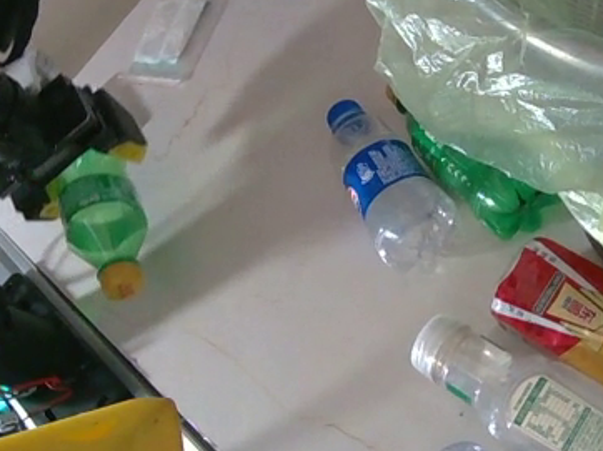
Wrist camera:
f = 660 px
Operator: To have a horizontal scan of the image reach the green bottle at pixel (483, 187) before the red-labelled bottle at pixel (583, 313), should it begin at the left or right edge?
Robot: Left.
Operator: If the arm adds an item to the right end of the row formed by the blue-labelled bottle at pixel (392, 190) and the red-labelled bottle at pixel (583, 313), which one does it go next to, the blue-labelled bottle at pixel (392, 190) or the red-labelled bottle at pixel (583, 313)?
Robot: The red-labelled bottle.
Operator: A vertical line sweeps across the photo from right to left. Which does it reach last, the green bottle at pixel (483, 187) or the blue-labelled bottle at pixel (392, 190)?
Robot: The blue-labelled bottle.
Operator: If a loop walks image rows from top to bottom, which of the blue-labelled bottle at pixel (392, 190) or the red-labelled bottle at pixel (583, 313) does it hit first?
Robot: The blue-labelled bottle.
